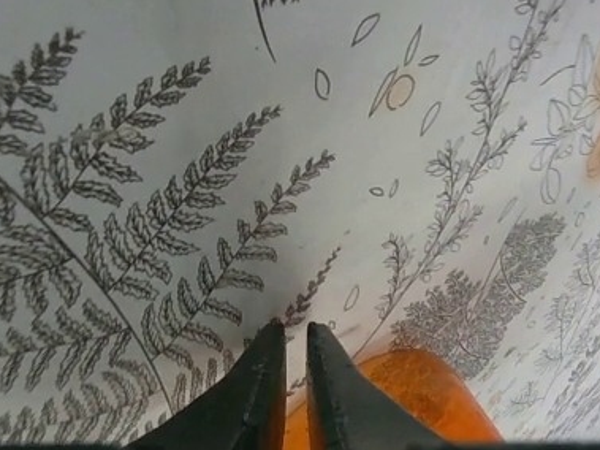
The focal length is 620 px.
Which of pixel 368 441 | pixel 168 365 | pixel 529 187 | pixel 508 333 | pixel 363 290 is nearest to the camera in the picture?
pixel 368 441

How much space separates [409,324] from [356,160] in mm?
79

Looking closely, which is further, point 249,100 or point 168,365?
point 168,365

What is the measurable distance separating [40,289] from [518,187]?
0.446 ft

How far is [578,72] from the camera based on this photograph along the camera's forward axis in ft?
0.539

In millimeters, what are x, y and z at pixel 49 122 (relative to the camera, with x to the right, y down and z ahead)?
(-35, -14, 86)

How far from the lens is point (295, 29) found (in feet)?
0.334

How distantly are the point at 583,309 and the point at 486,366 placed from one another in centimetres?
7.3

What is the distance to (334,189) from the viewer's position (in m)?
0.132

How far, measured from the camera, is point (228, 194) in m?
0.115

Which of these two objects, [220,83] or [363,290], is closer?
[220,83]

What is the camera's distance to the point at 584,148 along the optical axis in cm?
19.4

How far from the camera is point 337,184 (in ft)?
0.431

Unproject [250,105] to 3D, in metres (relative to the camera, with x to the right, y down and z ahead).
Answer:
(-0.008, -0.020, 0.106)

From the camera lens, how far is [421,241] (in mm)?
167

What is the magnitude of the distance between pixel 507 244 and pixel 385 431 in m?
0.136

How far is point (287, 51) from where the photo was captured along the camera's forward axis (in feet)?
0.340

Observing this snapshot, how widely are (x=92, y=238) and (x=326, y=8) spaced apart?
54mm

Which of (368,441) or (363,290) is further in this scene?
(363,290)

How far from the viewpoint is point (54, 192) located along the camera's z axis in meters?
0.093

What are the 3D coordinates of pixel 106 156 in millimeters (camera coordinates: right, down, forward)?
(-29, -10, 95)

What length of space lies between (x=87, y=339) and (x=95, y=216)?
28 millimetres

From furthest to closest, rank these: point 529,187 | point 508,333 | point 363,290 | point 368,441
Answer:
point 508,333 > point 529,187 > point 363,290 > point 368,441
